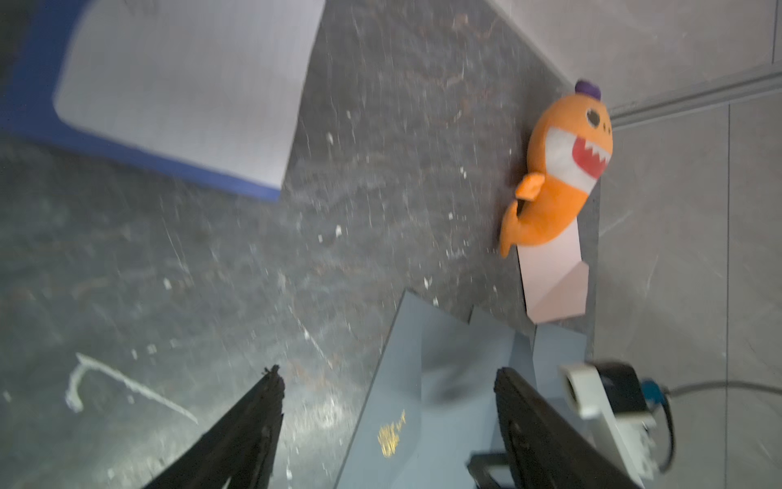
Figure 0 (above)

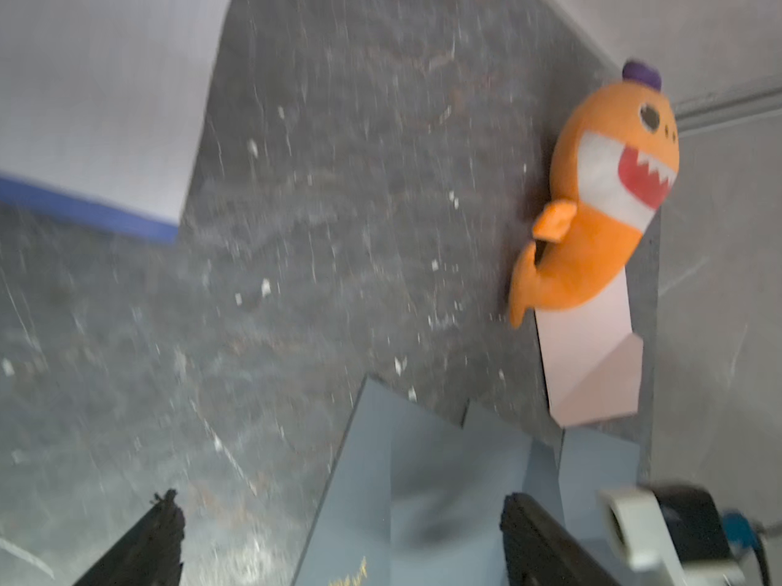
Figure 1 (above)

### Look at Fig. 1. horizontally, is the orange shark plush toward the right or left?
right

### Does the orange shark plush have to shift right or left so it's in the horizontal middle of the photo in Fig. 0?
left

